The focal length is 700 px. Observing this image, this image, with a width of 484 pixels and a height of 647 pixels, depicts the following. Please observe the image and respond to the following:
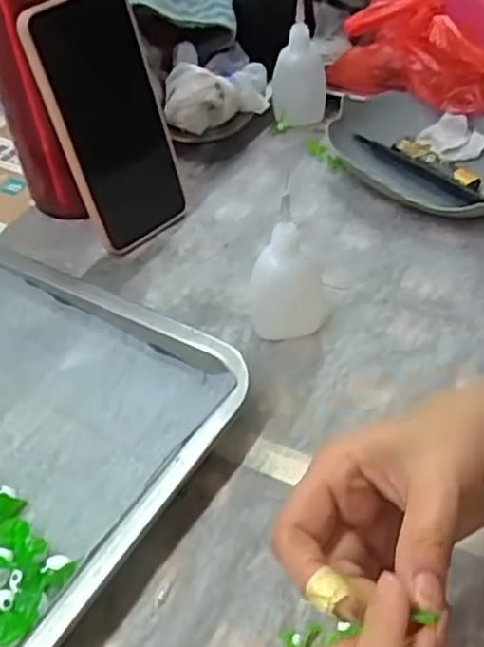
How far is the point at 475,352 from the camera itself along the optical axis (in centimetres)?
42.4

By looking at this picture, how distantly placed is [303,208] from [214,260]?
0.275 ft

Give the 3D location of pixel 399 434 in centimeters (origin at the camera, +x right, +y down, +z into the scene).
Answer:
(6.2, 4.4, 27.5)

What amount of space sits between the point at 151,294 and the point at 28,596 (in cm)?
21.7

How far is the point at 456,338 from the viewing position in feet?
1.417

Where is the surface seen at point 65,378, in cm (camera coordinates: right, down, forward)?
(-10.6, 3.4, 42.7)

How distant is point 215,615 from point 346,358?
174 mm

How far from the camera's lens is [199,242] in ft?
1.694

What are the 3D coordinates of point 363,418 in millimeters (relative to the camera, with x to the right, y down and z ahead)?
(70, 54, 396)

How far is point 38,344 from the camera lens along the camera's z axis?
1.465 feet

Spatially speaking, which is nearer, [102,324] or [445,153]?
[102,324]

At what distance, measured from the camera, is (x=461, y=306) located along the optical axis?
0.452 meters

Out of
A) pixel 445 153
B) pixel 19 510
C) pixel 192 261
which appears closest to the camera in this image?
pixel 19 510

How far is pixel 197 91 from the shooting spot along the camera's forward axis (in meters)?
0.560

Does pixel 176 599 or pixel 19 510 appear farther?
pixel 19 510

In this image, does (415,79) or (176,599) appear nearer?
(176,599)

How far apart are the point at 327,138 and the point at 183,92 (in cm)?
12.0

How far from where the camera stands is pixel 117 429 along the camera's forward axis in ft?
1.308

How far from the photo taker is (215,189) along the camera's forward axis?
558mm

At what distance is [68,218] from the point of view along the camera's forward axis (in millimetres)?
539

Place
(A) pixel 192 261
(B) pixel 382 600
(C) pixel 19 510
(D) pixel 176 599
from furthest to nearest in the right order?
(A) pixel 192 261 → (C) pixel 19 510 → (D) pixel 176 599 → (B) pixel 382 600

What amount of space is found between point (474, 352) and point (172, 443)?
0.625 ft

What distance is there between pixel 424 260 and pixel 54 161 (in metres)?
0.265
